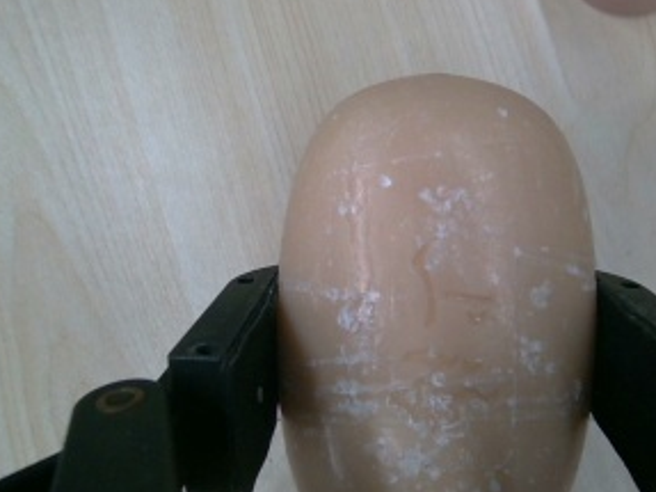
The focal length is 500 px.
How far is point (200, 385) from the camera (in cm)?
6.4
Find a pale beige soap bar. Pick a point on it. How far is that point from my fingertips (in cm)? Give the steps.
Where the fingertips would meet: pixel (420, 291), depth ~ 11.2 cm
Pale beige soap bar: pixel (437, 316), depth ~ 6.9 cm
Forward = object depth - fingertip depth = 6.9 - 11.2 = -4.3 cm
Right of the fingertips ~ -0.1 cm
Down from the fingertips ~ 0.1 cm
Straight-line distance = sqrt(forward**2 + right**2 + down**2) = sqrt((-4.3)**2 + (-0.1)**2 + 0.1**2) = 4.3 cm
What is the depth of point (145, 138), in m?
0.14
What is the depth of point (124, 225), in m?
0.14
